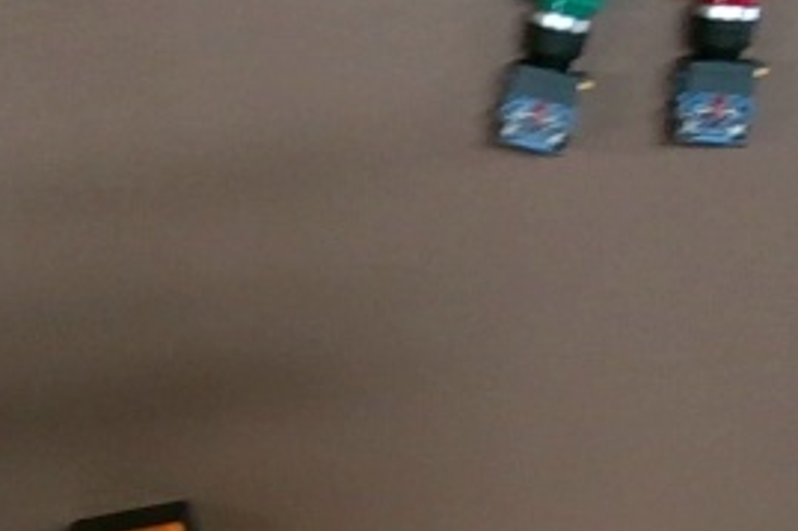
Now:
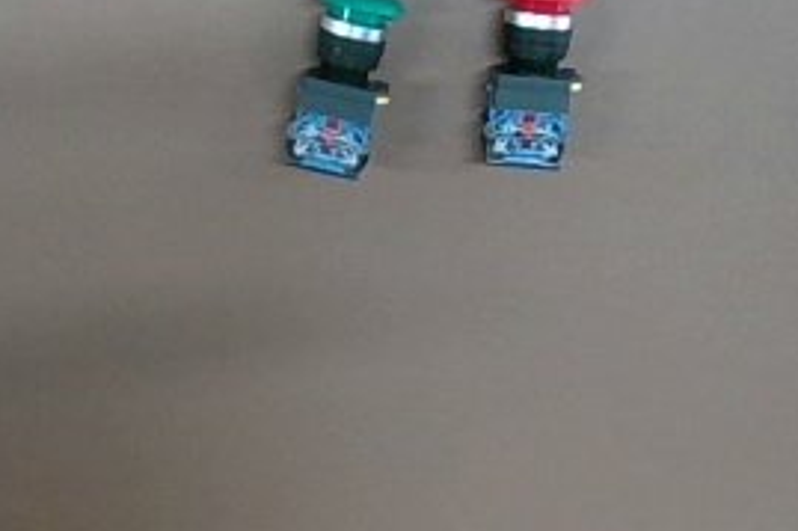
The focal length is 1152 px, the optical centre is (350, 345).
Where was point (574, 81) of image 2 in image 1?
[758, 67]
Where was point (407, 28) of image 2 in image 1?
[605, 24]
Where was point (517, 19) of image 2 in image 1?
[708, 11]
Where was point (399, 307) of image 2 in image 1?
[588, 279]
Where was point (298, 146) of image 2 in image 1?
[508, 127]
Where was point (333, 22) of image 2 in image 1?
[543, 15]
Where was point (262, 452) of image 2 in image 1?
[456, 416]
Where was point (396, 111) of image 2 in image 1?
[594, 98]
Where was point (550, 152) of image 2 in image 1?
[736, 131]
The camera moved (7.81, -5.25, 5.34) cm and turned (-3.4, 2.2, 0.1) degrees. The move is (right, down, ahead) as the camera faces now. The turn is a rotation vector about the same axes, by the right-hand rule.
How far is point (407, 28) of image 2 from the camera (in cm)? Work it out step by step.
In image 1: (605, 24)
Lens distortion: small
Corrected for the turn = (605, 24) rotated by (3.4, -2.2, -0.1) degrees = (563, -49)
Shift in x = 563 − 407 = 156 px
Pixels from centre = 563 − 350 = 213 px
Depth = (focal length × move right − pixels from centre × move ahead) / shift = (1152 × 7.81 − 213 × 5.34) / 156 = (8997.12 − 1137.42) / 156 = 7859.7 / 156 = 50.4 cm
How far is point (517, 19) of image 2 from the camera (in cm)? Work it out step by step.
In image 1: (708, 11)
Lens distortion: small
Corrected for the turn = (708, 11) rotated by (3.4, -2.2, -0.1) degrees = (666, -61)
Shift in x = 666 − 517 = 149 px
Pixels from centre = 666 − 350 = 316 px
Depth = (focal length × move right − pixels from centre × move ahead) / shift = (1152 × 7.81 − 316 × 5.34) / 149 = (8997.12 − 1687.44) / 149 = 7309.68 / 149 = 49.1 cm
